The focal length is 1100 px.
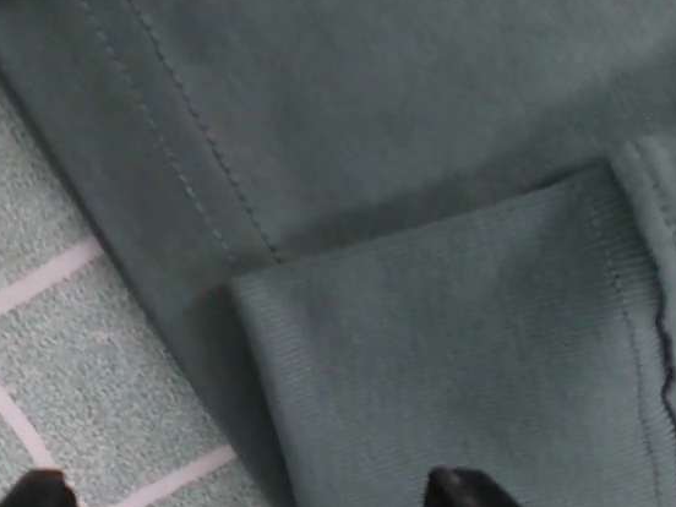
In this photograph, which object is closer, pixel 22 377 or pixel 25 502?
pixel 25 502

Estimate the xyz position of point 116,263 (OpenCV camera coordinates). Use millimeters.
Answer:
(-32, 2, 159)

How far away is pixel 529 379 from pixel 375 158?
0.133ft

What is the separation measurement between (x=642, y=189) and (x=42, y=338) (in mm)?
90

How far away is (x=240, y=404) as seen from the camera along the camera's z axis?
0.549ft

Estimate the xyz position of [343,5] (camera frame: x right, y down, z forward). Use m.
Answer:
(0.001, -0.034, 0.152)

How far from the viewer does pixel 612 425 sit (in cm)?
17.0

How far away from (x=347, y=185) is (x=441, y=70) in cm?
2.0

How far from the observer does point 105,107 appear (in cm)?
15.3

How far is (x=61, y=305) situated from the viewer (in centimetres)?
16.3

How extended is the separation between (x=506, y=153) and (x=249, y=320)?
0.044 m

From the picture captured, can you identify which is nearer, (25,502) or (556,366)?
(25,502)

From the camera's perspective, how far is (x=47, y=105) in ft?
0.499

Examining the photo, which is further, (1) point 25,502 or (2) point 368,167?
(2) point 368,167

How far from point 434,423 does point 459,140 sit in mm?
43

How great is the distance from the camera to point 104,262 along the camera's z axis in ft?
0.531

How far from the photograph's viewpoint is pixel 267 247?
0.160 meters

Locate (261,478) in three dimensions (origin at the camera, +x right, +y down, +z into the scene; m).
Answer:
(-0.012, 0.035, 0.171)

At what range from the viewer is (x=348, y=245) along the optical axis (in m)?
0.161

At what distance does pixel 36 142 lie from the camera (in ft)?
0.509

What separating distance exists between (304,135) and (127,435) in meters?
0.054
